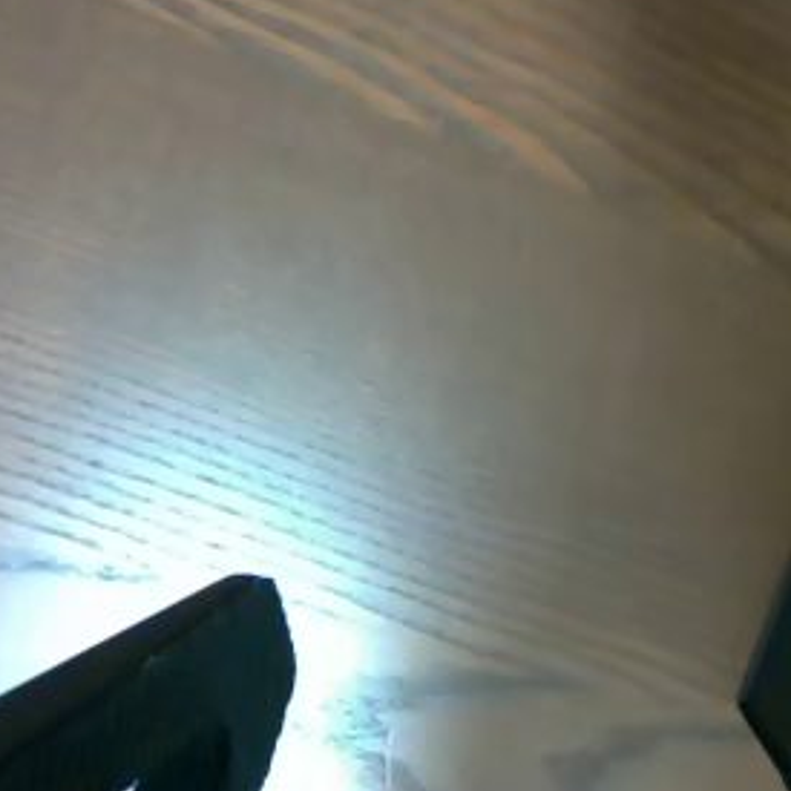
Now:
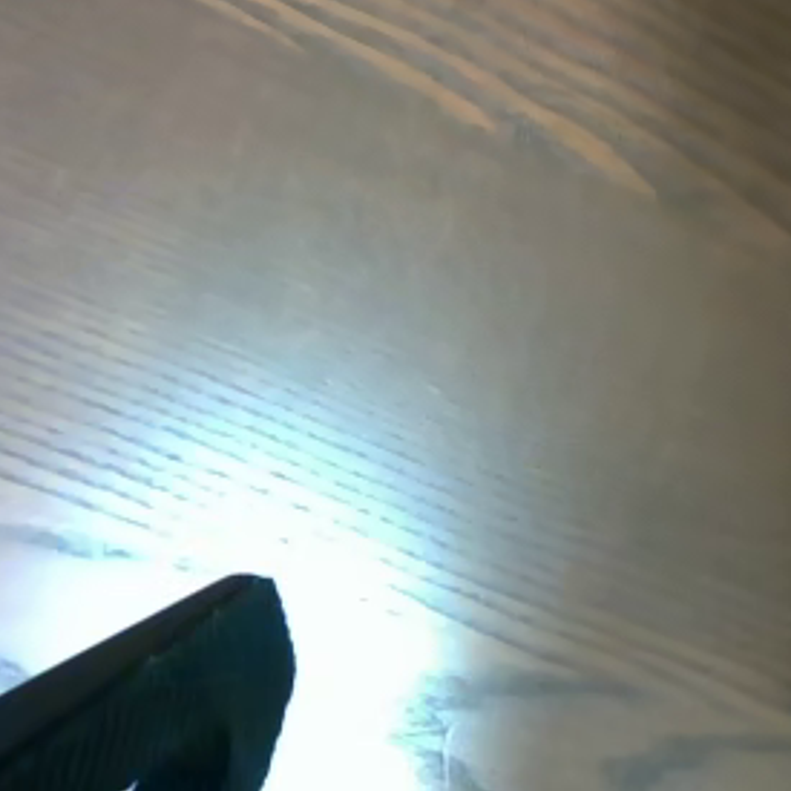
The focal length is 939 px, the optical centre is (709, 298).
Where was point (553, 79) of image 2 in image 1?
[482, 73]
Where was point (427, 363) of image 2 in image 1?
[358, 362]
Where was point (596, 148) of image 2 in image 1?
[527, 142]
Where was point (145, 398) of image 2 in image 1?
[63, 404]
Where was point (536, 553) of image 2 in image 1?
[474, 550]
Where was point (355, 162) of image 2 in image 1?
[279, 159]
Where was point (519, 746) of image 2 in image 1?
[461, 744]
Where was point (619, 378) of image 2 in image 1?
[555, 372]
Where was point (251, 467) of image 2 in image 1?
[178, 472]
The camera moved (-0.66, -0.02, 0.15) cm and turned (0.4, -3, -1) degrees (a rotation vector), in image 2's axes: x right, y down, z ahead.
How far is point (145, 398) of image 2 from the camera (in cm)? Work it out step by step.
Same point in image 1: (63, 404)
Lens distortion: too large to triangulate
Depth ≈ 32.4 cm
